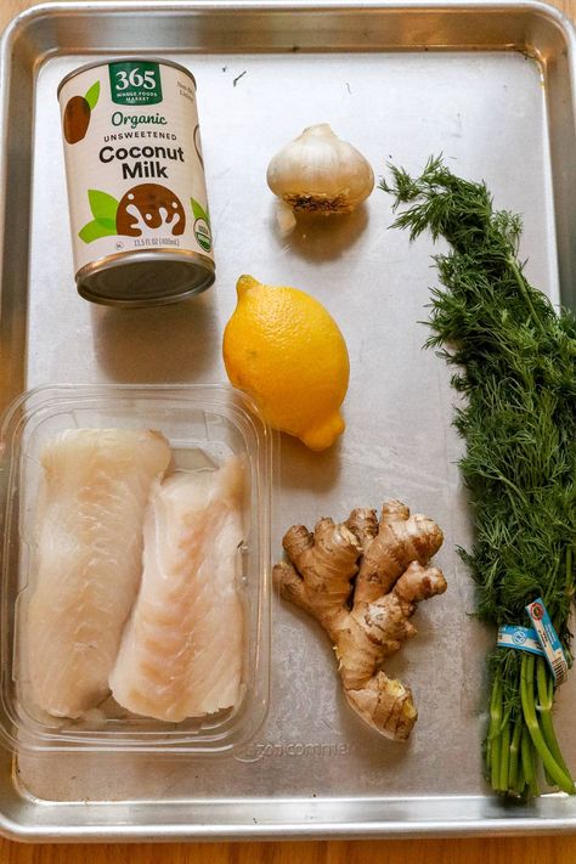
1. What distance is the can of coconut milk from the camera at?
665mm or so.
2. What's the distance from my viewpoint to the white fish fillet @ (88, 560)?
664mm or so.
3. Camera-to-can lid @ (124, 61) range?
I'd estimate 665mm.
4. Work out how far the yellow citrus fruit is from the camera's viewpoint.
It's roughly 674mm from the lens.
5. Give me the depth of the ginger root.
Looks like 688mm.
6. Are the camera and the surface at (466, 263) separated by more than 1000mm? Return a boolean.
False
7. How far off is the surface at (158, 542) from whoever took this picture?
Roughly 671mm from the viewpoint.
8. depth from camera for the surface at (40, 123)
Around 772mm.
